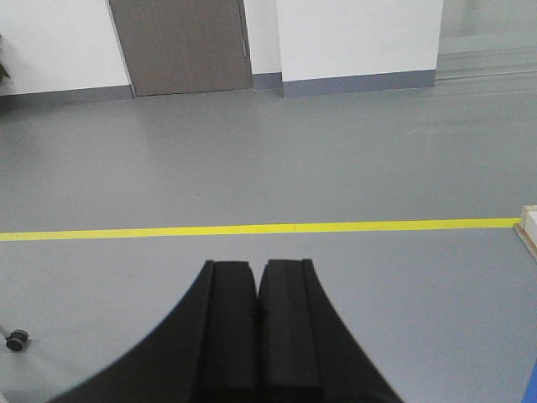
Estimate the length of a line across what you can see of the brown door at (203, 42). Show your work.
Physical size ≈ 90.7 cm
Endpoints: (122, 48), (248, 40)
Size in the image = sqrt((248 - 122)^2 + (48 - 40)^2) = 126 px
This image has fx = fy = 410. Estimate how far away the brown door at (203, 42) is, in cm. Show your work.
Distance = focal length * physical size / size in the image = 410 * 90.7 / 126 = 295.1 cm
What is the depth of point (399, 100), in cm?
248.7
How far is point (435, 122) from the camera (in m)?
2.185
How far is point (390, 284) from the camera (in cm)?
127.7
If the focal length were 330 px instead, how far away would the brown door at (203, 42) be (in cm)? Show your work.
Distance = focal length * physical size / size in the image = 330 * 90.7 / 126 = 237.5 cm
